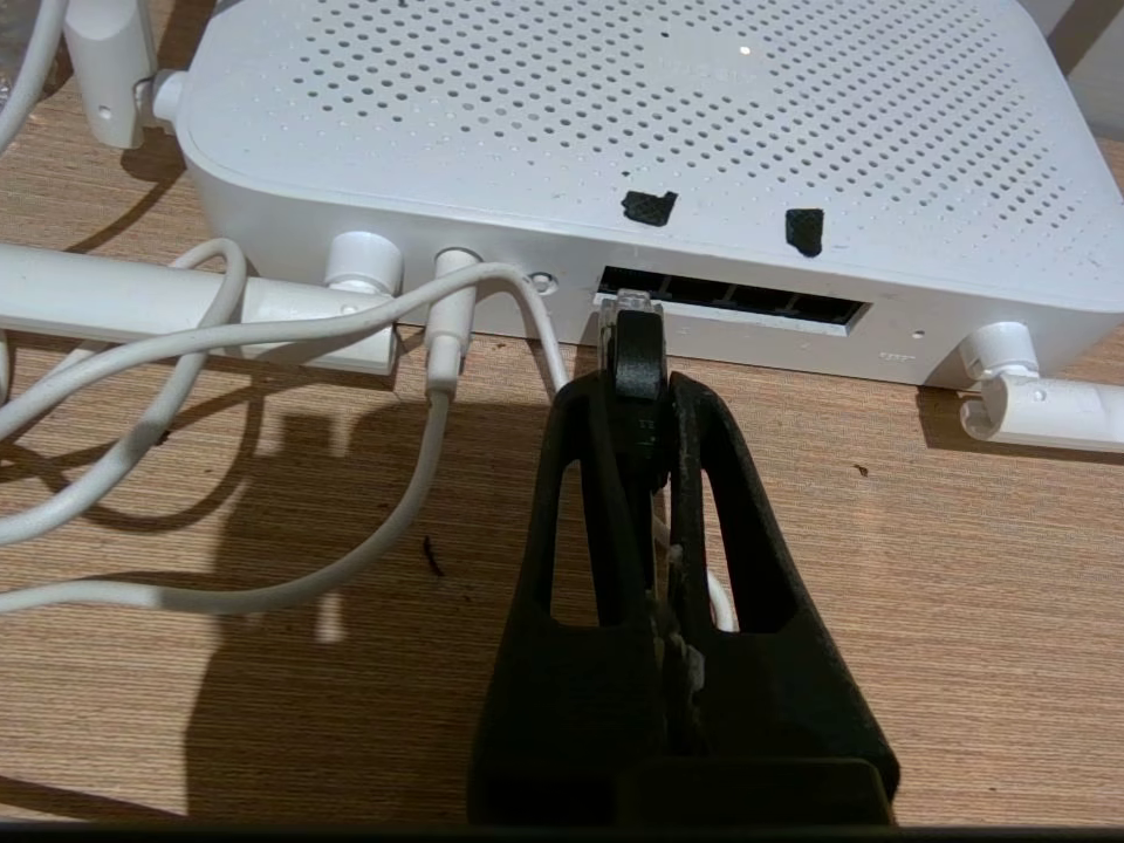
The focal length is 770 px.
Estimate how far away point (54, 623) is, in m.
0.130
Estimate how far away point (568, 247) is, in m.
0.148
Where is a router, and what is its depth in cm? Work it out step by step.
Pixel: (638, 118)
Endpoints: (200, 194), (1119, 194)
Span in the image = 1119 - 200 = 919 px
True span ≈ 20.2 cm
Depth = focal length × true span / span in the image = 770 × 20.2 / 919 = 16.9 cm
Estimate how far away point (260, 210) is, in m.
0.142
